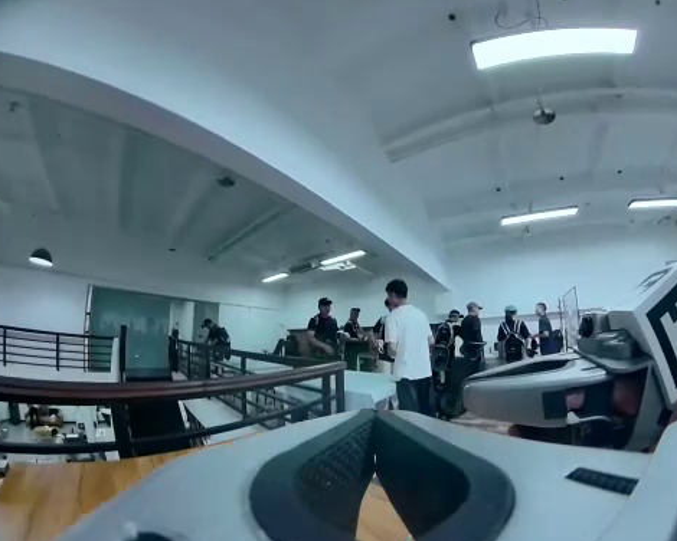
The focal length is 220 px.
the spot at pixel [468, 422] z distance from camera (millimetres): 2126
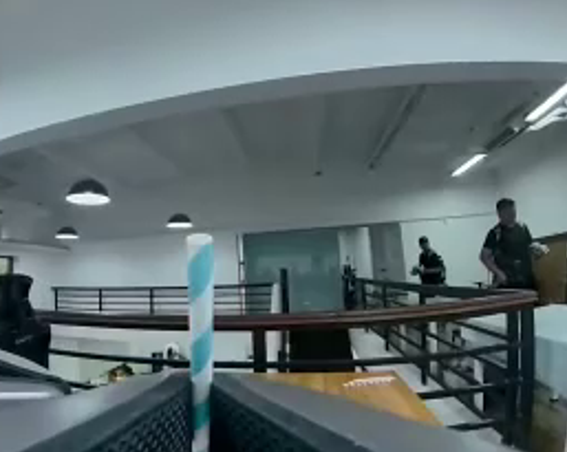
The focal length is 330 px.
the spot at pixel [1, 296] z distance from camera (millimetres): 796
